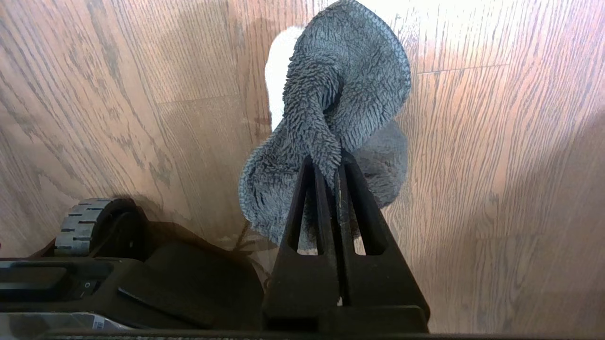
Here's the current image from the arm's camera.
Measured from the camera, the wheel at <78, 222> is 41.9 centimetres away.
The spot at pixel <32, 168> is at a depth of 48.9 centimetres.
distance from the wheel at <78, 222> to the spot at pixel <32, 168> is roughly 16.2 centimetres
In camera coordinates, the spot at pixel <98, 32> has a depth of 39.2 centimetres.
The range from the camera to the spot at pixel <592, 128> is 44.7 centimetres.
Along the camera's viewing axis, the spot at pixel <191, 295> is 40.3 centimetres out.
Measured in 3D, the distance from the spot at pixel <191, 295> to the spot at pixel <592, 128> is 62.4 centimetres.
